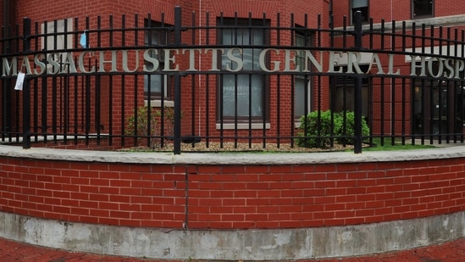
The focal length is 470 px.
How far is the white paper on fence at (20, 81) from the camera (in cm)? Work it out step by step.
Edge pixels: (21, 72), (18, 90)
Real size ≈ 21.7 cm
Size in the image = sqrt((21 - 18)^2 + (90 - 72)^2) = 18 px
Depth = focal length * real size / size in the image = 470 * 21.7 / 18 = 566.6 cm
